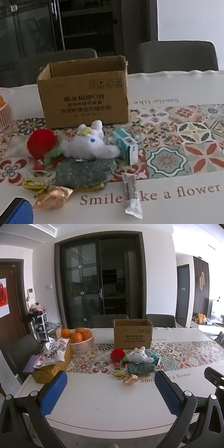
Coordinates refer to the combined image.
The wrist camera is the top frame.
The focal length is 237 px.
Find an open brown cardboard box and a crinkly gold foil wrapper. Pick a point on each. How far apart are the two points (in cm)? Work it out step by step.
Open brown cardboard box: pixel (83, 93), depth ≈ 59.1 cm
Crinkly gold foil wrapper: pixel (53, 198), depth ≈ 39.0 cm
Difference in the image plane ≈ 21.6 cm
Depth difference = 59.1 − 39.0 = 20.1 cm
Total distance = √(difference in the image plane² + depth difference²) = √(21.6² + 20.1²) = 29.5 cm
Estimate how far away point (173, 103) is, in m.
0.741
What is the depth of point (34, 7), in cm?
157.2
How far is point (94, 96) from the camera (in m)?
0.597
